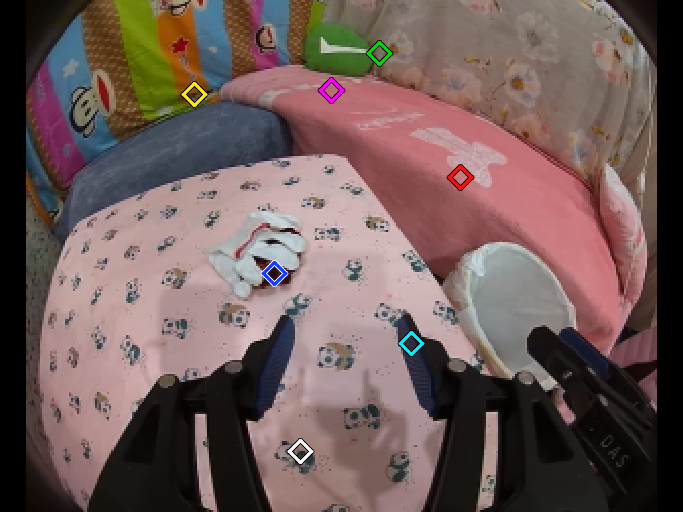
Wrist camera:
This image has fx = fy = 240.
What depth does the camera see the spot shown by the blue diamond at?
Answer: Looks like 245 millimeters.
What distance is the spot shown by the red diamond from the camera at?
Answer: It's roughly 400 millimeters from the lens.
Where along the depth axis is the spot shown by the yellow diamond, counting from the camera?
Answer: It's 624 millimeters away.
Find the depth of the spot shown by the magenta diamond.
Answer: Close to 651 millimeters.
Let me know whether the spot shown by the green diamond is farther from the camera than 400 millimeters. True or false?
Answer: true
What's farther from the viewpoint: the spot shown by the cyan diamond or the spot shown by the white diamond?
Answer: I'd go with the spot shown by the white diamond.
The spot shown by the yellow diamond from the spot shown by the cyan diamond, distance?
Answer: Roughly 1037 millimeters.
